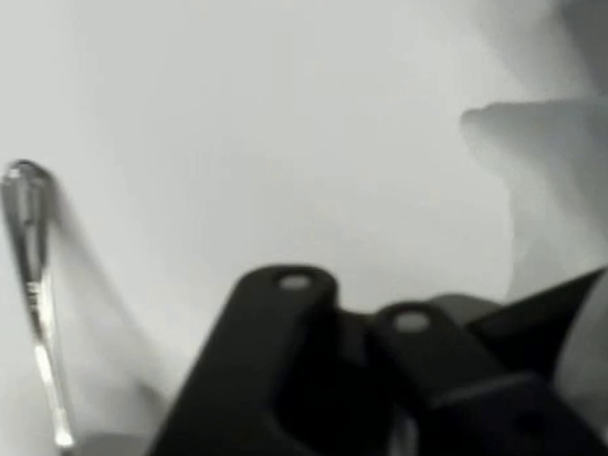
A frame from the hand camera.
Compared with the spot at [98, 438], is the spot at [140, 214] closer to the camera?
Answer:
Yes.
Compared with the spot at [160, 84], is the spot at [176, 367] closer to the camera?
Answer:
No.
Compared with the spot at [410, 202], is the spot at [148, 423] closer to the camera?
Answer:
No.
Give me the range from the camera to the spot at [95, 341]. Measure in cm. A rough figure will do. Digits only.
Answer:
39
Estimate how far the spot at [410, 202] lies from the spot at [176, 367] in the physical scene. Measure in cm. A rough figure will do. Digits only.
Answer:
15
